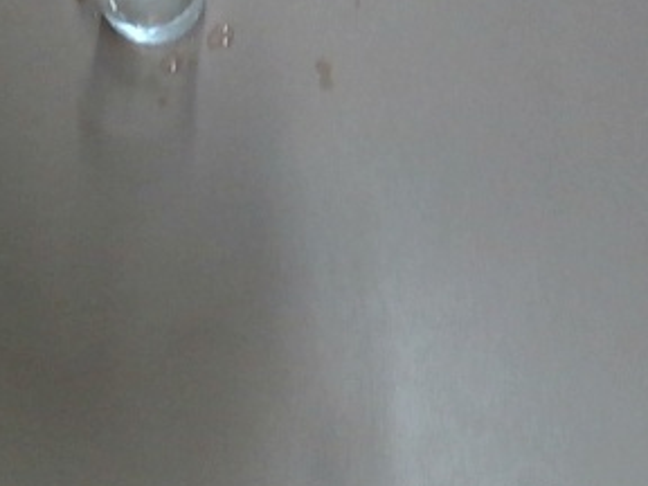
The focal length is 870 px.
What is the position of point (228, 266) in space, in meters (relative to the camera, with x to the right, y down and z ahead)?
(-0.040, 0.009, 0.367)

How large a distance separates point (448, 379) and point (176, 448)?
115 mm

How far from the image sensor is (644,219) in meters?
0.375

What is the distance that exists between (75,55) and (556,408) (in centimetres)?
25.4

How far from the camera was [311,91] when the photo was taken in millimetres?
377

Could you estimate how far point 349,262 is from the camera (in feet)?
1.209

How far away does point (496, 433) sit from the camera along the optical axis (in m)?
0.362

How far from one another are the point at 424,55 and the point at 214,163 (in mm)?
103

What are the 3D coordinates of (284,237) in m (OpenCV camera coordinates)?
(-0.017, -0.003, 0.369)

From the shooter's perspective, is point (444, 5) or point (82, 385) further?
point (444, 5)

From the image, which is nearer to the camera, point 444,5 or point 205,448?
point 205,448

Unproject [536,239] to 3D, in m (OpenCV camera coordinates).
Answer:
(0.090, -0.002, 0.372)

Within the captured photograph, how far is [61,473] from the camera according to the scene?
0.354 m

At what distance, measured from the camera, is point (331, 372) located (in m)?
0.363

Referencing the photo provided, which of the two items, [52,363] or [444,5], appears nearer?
[52,363]

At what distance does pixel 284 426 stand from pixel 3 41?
20.5 cm

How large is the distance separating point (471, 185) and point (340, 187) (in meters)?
0.056

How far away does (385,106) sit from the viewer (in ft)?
1.236

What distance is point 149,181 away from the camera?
0.370 meters

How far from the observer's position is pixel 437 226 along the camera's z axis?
0.372 metres
